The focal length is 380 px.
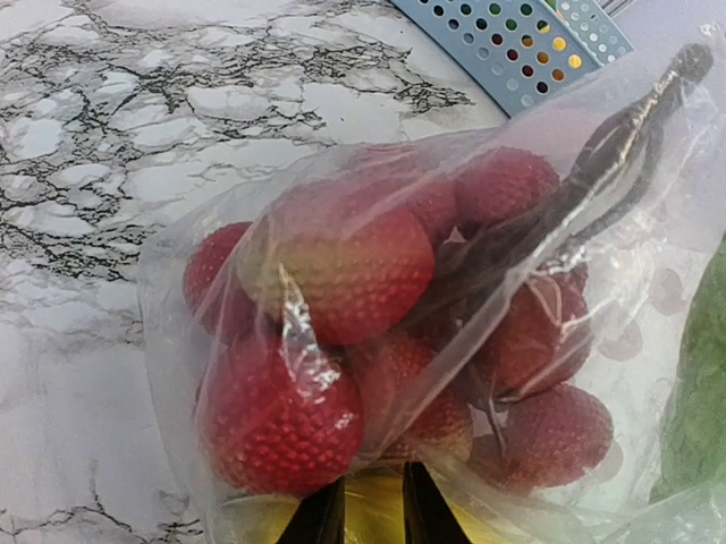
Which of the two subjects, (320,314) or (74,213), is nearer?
(320,314)

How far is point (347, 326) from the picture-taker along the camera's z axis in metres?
0.07

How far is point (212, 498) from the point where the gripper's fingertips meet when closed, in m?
0.06

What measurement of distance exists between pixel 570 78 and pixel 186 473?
28.6 cm

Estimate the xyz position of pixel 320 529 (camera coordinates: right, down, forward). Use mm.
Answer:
(-9, 48, 62)

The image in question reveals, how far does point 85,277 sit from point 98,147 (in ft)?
0.18

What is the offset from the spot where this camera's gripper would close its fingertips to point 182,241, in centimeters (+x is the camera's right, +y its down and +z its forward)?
(-7.2, -6.7, 3.9)

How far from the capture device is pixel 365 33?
0.21m

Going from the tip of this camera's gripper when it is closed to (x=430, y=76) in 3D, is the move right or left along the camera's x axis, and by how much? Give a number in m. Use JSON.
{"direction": "right", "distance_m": 0.039}

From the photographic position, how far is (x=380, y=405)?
75 mm

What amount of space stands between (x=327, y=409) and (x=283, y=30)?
209 mm

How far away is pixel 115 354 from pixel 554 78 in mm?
277

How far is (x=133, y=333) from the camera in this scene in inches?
4.60

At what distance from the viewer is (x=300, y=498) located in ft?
0.24

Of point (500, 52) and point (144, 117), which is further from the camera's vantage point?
point (500, 52)

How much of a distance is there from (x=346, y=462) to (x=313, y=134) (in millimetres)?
149

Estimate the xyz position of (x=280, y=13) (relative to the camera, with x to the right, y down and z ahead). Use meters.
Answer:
(-0.054, -0.162, 0.190)

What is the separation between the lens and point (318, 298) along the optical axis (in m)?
0.07

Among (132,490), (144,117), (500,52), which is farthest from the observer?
(500,52)

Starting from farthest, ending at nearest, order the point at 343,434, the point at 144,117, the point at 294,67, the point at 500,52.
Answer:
the point at 500,52 → the point at 294,67 → the point at 144,117 → the point at 343,434

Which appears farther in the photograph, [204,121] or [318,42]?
[318,42]

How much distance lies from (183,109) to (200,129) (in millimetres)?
14

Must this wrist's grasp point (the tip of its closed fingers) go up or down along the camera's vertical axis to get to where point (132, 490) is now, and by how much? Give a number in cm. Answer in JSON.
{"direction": "down", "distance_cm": 1.9}

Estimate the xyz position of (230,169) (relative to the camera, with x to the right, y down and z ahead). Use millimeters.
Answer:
(-59, -47, 150)

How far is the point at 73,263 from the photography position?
0.11 meters

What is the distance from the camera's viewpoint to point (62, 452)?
93mm

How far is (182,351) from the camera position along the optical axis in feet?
0.38
